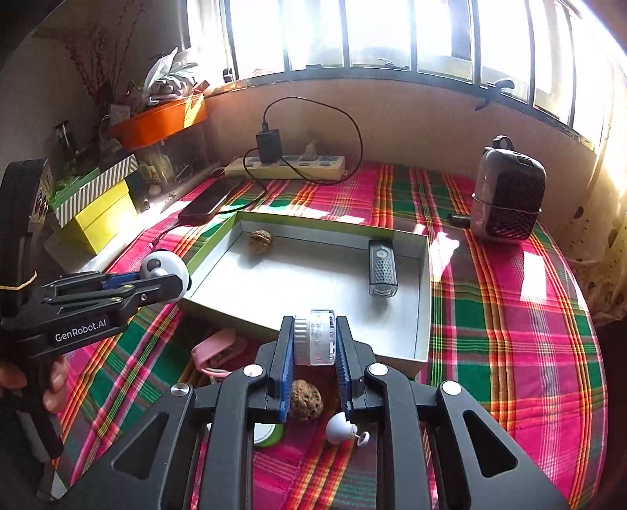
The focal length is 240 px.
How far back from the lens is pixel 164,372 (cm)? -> 18.2 centimetres
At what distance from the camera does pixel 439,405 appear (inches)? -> 2.4 inches
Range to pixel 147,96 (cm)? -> 33.6 centimetres
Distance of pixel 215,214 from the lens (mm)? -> 377 millimetres
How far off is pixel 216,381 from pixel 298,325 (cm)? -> 11.8 centimetres
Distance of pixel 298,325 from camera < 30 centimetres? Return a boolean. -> true
